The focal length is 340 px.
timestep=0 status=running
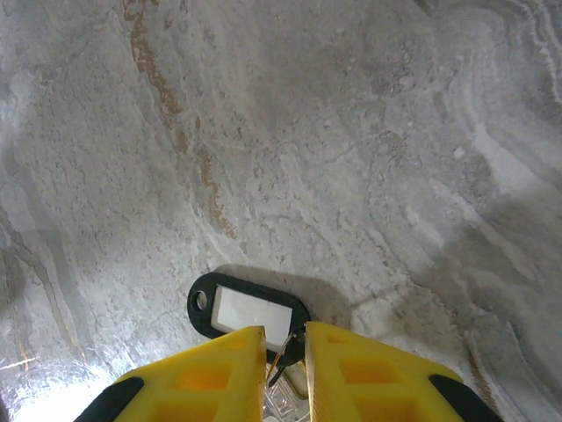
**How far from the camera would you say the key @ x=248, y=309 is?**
4.4 inches, roughly.

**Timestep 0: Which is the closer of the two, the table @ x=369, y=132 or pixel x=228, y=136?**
Going with the table @ x=369, y=132.

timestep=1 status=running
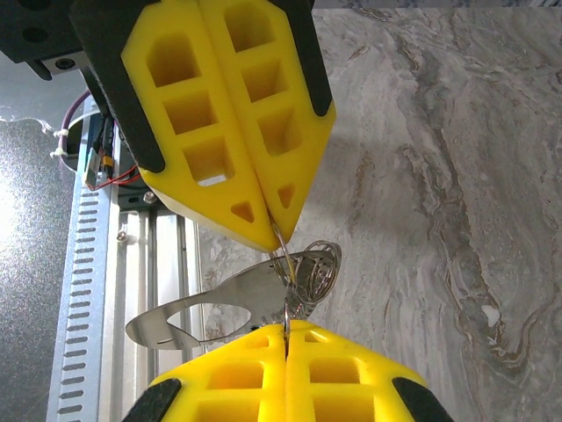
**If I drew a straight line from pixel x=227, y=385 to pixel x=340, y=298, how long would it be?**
About 11.3 inches apart.

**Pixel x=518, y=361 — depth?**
Roughly 13.1 inches.

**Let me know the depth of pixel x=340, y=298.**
13.7 inches from the camera.

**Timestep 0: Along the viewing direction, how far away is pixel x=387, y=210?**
Depth: 3.7 inches.

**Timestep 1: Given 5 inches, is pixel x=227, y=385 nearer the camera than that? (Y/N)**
Y

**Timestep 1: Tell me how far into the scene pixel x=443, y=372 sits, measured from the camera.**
12.7 inches, roughly.

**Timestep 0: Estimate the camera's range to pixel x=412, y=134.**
Roughly 3.7 inches from the viewpoint.

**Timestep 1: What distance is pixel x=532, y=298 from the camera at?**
Around 14.4 inches.

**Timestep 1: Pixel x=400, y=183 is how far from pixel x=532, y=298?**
It comes to 7.4 inches.

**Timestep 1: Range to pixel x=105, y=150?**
I'd estimate 15.7 inches.

